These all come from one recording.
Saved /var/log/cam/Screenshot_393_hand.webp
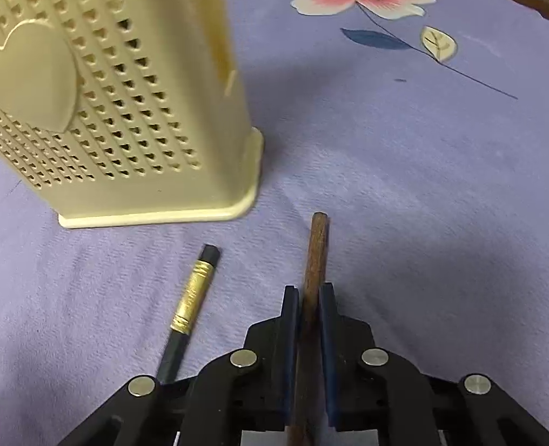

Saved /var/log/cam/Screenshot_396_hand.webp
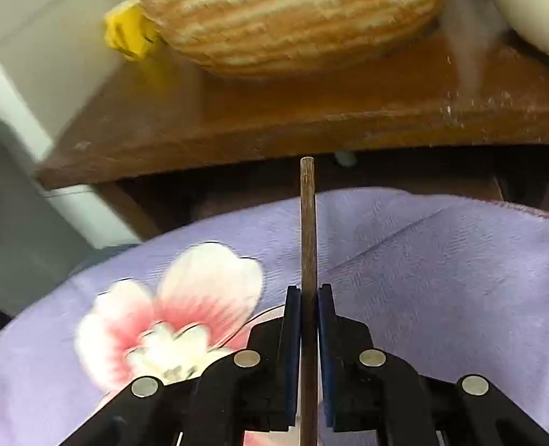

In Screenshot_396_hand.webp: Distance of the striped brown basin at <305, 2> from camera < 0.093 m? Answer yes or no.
no
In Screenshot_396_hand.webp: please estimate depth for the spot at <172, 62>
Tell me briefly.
Somewhere near 0.43 m.
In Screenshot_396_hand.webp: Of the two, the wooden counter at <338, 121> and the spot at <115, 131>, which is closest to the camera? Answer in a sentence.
I'd say the wooden counter at <338, 121>.
